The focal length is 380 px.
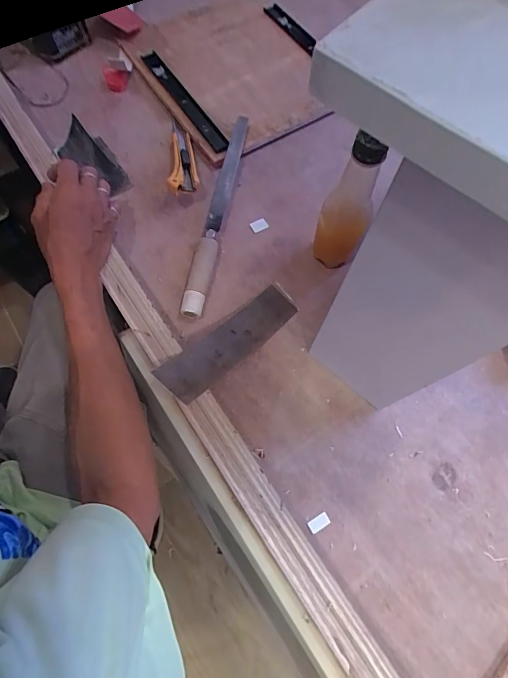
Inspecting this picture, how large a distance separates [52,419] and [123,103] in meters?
0.512

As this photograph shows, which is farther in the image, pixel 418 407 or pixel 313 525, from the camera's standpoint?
pixel 418 407

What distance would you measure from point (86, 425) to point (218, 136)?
0.460 metres

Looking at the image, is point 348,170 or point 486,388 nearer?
point 348,170

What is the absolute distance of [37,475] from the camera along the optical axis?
0.423 m

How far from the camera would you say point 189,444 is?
404mm

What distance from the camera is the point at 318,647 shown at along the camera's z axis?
34.4 centimetres

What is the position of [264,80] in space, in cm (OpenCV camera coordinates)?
(1.8, -46.8, 68.5)

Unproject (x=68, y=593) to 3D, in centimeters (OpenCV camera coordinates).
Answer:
(-10.1, 13.8, 20.5)

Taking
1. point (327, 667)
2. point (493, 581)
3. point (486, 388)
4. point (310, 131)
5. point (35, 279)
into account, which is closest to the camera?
point (327, 667)

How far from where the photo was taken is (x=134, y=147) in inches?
22.80

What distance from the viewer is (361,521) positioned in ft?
1.326

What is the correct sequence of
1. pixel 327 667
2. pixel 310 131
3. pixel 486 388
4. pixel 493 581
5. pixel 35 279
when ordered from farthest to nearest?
pixel 35 279 → pixel 310 131 → pixel 486 388 → pixel 493 581 → pixel 327 667

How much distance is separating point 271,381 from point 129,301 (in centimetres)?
19.2

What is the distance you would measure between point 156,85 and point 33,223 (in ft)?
1.138

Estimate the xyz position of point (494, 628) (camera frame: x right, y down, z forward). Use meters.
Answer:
(0.236, 0.284, 0.372)

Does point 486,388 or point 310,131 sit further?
point 310,131

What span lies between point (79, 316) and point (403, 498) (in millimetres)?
394

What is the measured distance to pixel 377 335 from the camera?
1.086 feet

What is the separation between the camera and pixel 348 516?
40.6cm

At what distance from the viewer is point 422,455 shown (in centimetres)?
43.0

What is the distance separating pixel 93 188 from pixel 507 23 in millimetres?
408

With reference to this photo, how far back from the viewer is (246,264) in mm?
522
